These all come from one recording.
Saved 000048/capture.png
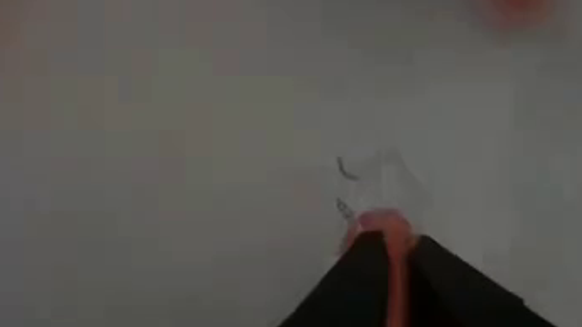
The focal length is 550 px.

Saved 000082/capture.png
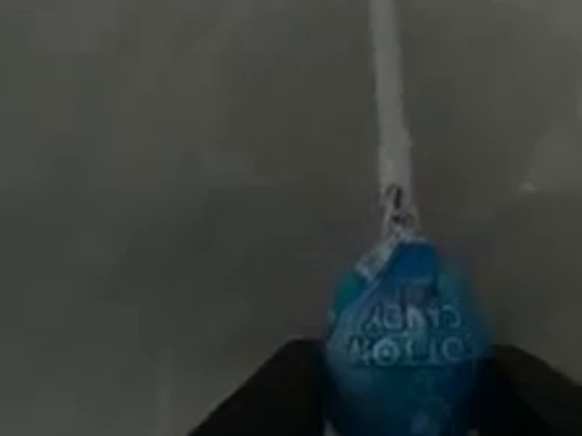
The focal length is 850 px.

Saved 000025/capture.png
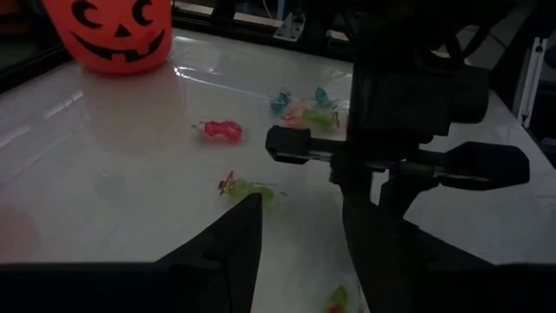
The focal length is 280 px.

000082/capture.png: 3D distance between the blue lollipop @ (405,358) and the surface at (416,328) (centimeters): 0.3
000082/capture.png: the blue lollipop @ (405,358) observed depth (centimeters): 8.7
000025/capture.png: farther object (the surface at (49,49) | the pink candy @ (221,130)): surface at (49,49)
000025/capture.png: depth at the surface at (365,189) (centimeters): 21.1
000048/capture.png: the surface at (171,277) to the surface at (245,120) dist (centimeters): 5.4
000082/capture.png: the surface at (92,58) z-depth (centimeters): 10.3
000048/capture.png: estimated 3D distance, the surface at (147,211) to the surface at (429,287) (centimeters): 11.2
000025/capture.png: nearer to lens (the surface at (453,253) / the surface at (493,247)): surface at (453,253)
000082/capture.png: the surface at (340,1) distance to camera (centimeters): 10.0
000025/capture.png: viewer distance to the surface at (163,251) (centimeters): 22.7
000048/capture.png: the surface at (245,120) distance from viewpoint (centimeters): 17.8
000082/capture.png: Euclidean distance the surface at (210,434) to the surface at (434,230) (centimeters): 4.0
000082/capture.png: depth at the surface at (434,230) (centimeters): 10.2
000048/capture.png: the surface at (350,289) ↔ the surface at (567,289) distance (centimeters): 11.4
